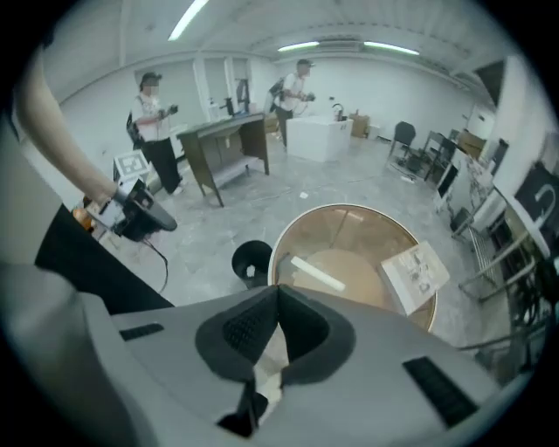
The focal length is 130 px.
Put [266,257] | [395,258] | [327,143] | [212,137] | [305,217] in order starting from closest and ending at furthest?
[395,258] → [305,217] → [266,257] → [212,137] → [327,143]

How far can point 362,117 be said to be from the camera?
273.5 centimetres

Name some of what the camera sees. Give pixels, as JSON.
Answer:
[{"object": "white stick", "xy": [315, 272]}, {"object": "booklet", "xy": [417, 274]}]

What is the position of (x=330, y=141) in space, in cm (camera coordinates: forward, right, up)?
(171.3, 78.2, 120.0)

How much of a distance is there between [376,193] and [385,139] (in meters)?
3.60

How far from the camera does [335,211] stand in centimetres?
55.3

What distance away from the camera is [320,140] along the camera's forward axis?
1655mm

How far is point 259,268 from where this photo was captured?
0.81 meters

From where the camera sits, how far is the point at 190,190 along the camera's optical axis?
1.58 metres

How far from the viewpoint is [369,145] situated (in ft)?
8.65

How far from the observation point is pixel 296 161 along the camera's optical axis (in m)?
1.91

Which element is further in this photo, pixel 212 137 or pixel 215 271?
pixel 212 137

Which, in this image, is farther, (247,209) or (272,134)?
(272,134)

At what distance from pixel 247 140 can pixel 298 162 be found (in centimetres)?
79.9

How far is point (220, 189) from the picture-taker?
1516 mm

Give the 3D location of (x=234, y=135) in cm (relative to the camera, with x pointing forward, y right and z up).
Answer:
(143.3, -54.9, 108.4)

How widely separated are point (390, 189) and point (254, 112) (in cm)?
183.0

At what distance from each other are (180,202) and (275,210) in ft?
4.08
